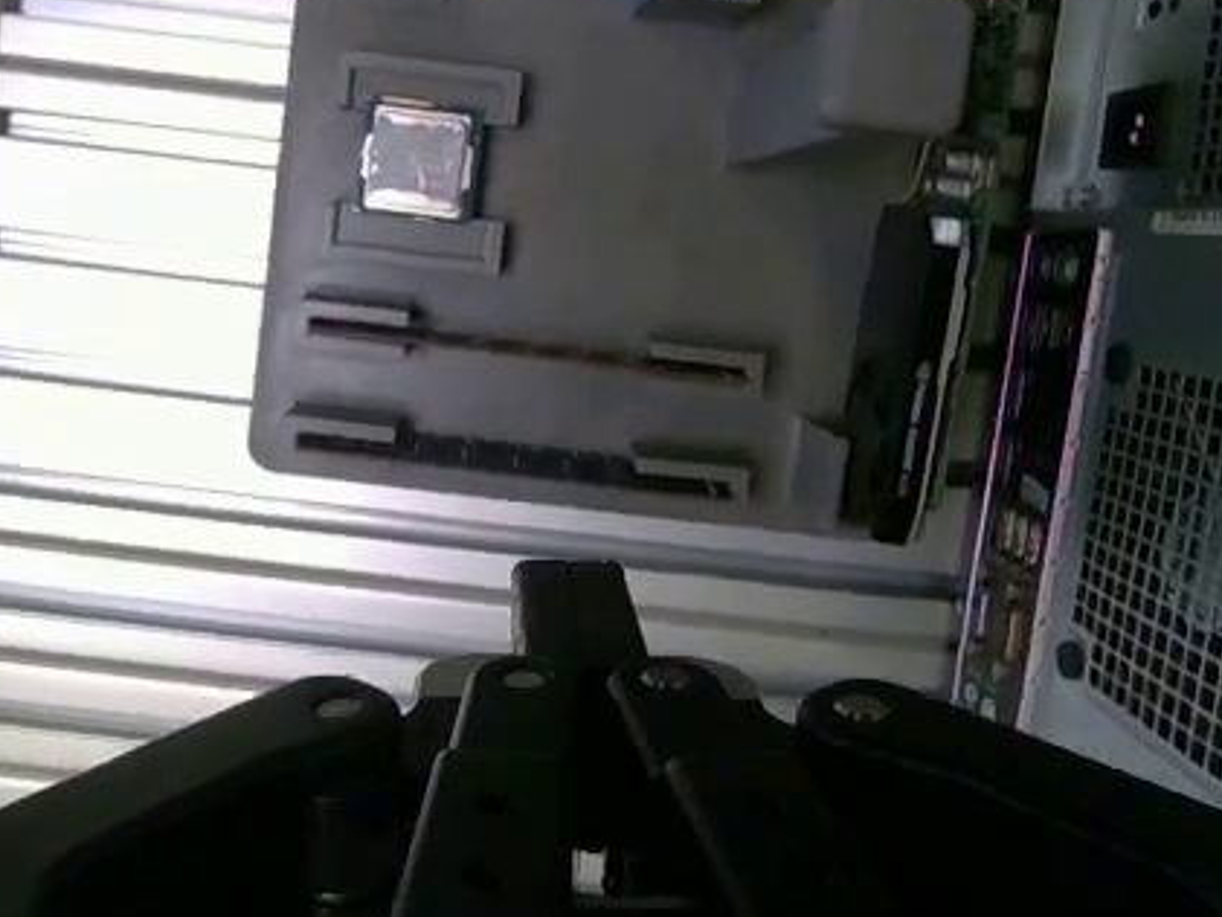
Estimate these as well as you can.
Question: How wide is the small square silver CPU chip, for grasping purposes? Reply in plain English.
Answer: Looks like 34 mm.

